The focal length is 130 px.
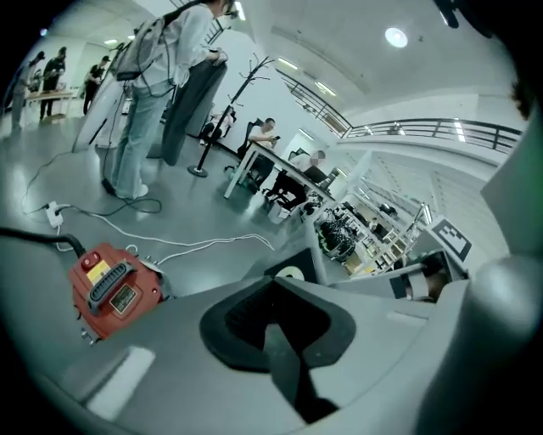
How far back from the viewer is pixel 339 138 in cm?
461.8

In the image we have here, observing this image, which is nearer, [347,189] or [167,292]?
[167,292]

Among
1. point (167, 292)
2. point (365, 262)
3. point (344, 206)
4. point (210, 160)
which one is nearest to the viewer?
point (167, 292)

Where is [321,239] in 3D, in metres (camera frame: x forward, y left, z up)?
(2.148, -0.891, -0.413)

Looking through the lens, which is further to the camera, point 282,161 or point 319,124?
point 319,124

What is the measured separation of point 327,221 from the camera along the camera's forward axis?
237.3 cm

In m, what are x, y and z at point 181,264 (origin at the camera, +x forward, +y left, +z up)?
(0.663, 0.545, -0.299)

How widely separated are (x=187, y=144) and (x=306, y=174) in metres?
2.53

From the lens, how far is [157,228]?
2.326ft

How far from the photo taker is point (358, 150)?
3369 millimetres

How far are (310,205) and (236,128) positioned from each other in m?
3.00

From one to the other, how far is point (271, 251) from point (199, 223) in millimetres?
720

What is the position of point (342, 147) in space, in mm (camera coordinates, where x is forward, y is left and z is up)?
(4276, -2763, 2661)

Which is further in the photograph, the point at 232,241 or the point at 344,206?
the point at 344,206

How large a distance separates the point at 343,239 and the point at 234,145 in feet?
12.06

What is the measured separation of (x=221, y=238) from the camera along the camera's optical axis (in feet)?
3.34

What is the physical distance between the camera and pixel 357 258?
194.0 centimetres

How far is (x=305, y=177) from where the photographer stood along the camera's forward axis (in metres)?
1.38

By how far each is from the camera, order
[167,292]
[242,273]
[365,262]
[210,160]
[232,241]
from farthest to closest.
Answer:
[210,160] → [365,262] → [232,241] → [242,273] → [167,292]

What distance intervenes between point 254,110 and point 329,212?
11.272ft

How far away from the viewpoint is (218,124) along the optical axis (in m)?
1.31

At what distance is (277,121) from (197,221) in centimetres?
360.4

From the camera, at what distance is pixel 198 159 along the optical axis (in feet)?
6.44
